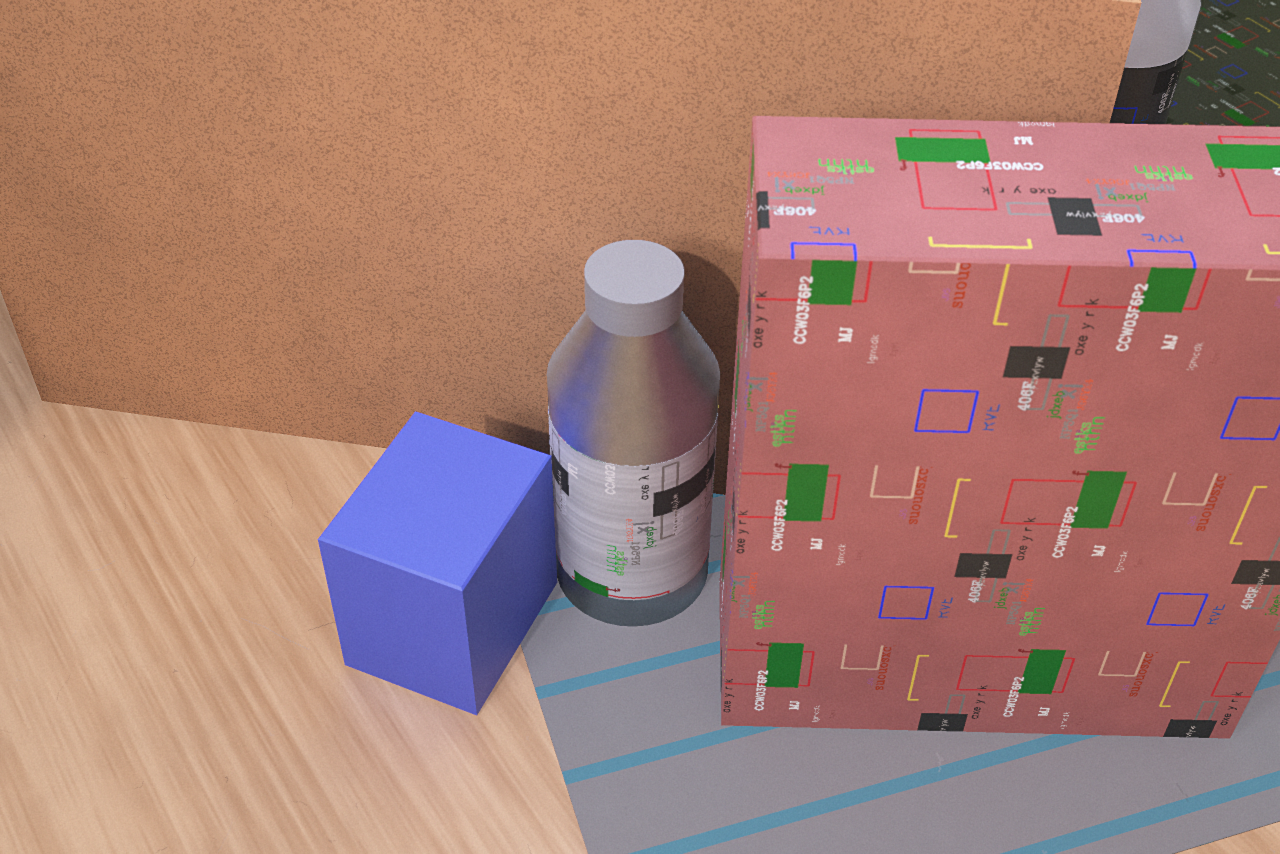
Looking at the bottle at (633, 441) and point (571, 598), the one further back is point (571, 598).
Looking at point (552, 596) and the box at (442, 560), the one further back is point (552, 596).
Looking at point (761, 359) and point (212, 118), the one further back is point (212, 118).
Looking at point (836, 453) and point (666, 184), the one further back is point (666, 184).
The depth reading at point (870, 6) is 43.5 cm.
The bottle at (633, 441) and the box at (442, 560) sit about 6.9 cm from each other.
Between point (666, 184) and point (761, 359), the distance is 11.4 cm.
